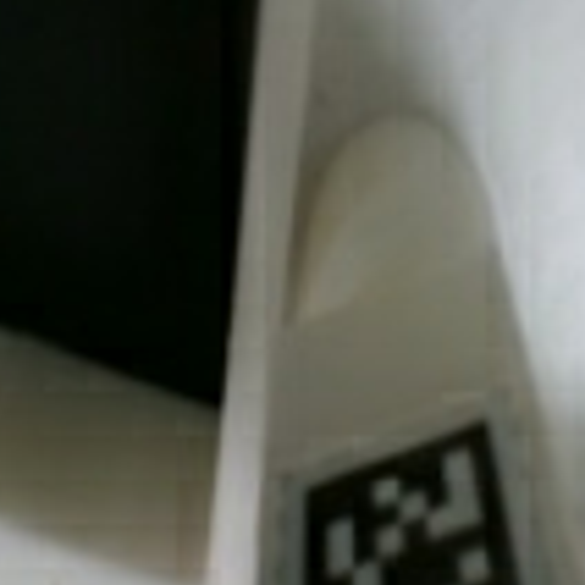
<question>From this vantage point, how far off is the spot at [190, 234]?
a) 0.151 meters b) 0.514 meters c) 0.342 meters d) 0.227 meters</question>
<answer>a</answer>
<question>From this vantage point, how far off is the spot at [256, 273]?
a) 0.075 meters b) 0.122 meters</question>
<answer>b</answer>
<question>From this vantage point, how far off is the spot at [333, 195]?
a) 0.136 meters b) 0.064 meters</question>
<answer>a</answer>
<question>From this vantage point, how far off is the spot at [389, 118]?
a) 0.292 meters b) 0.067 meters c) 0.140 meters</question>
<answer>c</answer>
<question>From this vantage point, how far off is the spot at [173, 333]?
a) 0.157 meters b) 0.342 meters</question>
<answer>a</answer>
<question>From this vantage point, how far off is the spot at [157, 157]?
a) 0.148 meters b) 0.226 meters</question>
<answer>a</answer>
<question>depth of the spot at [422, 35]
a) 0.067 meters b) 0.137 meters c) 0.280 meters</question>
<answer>b</answer>
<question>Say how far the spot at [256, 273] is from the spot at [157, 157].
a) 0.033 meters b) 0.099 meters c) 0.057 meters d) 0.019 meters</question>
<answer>a</answer>
